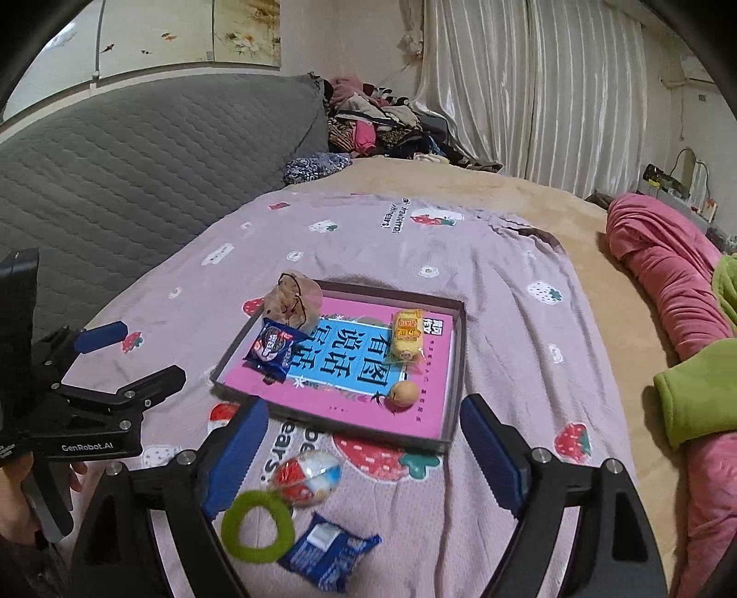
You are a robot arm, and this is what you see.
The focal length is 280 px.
(1) Tell me how far into the scene the blue wrapper at (330,555) sits, measured from the camera. Reply in plain English.
Solution: The distance from the camera to the blue wrapper at (330,555) is 174 millimeters.
(2) how far away is the spot at pixel (225,260) from the camera in this shot
Reply in plain English.
Solution: Measured from the camera, the spot at pixel (225,260) is 575 millimeters away.
(3) Please tell me the depth of the blue cookie packet at (272,347) as seen from the camera. Reply in plain English.
Solution: The blue cookie packet at (272,347) appears at a camera distance of 362 millimeters.
(4) How do the spot at pixel (350,140) and the beige drawstring pouch at (292,301) compare, which is closer to the camera? Reply in plain English.
Solution: Between the spot at pixel (350,140) and the beige drawstring pouch at (292,301), the one more in the foreground is the beige drawstring pouch at (292,301).
(5) How much distance lies between the blue wrapper at (330,555) and the spot at pixel (225,260), point to point? Reply in plain English.
Solution: The actual distance between the blue wrapper at (330,555) and the spot at pixel (225,260) is close to 597 millimeters.
(6) From the camera, how far is the shallow tray at (457,364)? Reply in plain English.
Solution: The camera is separated from the shallow tray at (457,364) by 351 millimeters.
